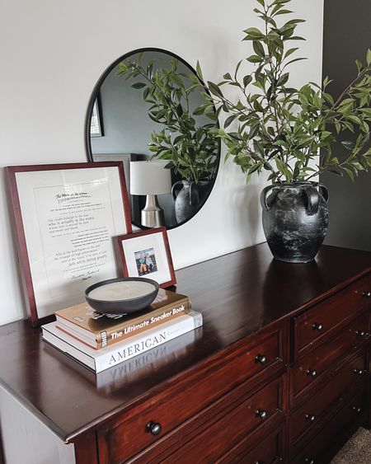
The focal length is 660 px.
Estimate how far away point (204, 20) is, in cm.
230.7
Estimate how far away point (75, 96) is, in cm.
194.8
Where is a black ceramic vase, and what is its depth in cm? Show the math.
Position in the image: (294, 220)
Endpoints: (293, 262), (295, 184)
Size in pixels = √((295 − 293)² + (262 − 184)²) = 78 px
Physical size ≈ 26.9 cm
Distance from the camera = focal length × physical size ÷ size in pixels = 660 × 26.9 ÷ 78 = 227.6 cm
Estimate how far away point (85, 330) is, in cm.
162.5
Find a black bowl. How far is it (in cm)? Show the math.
Position in the image: (122, 303)
Endpoints: (86, 301), (157, 294)
Size in pixels = √((157 − 86)² + (301 − 294)²) = 71 px
Physical size ≈ 17.9 cm
Distance from the camera = focal length × physical size ÷ size in pixels = 660 × 17.9 ÷ 71 = 166.4 cm
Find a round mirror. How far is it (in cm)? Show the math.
Position in the image: (155, 134)
Endpoints: (132, 52), (180, 223)
Size in pixels = √((180 − 132)² + (223 − 52)²) = 178 px
Physical size ≈ 58.5 cm
Distance from the camera = focal length × physical size ÷ size in pixels = 660 × 58.5 ÷ 178 = 216.9 cm
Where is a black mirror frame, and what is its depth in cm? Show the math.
Position in the image: (97, 96)
Endpoints: (110, 65), (201, 208)
Size in pixels = √((201 − 110)² + (208 − 65)²) = 169 px
Physical size ≈ 50.9 cm
Distance from the camera = focal length × physical size ÷ size in pixels = 660 × 50.9 ÷ 169 = 198.8 cm
